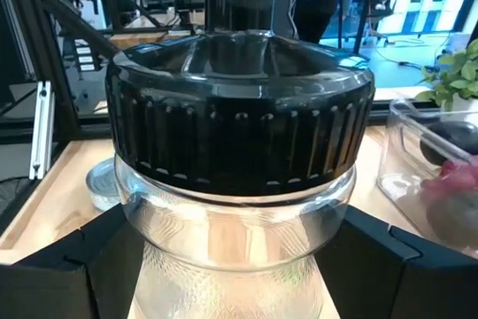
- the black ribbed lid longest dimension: 54 mm.
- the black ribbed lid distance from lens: 48 mm.
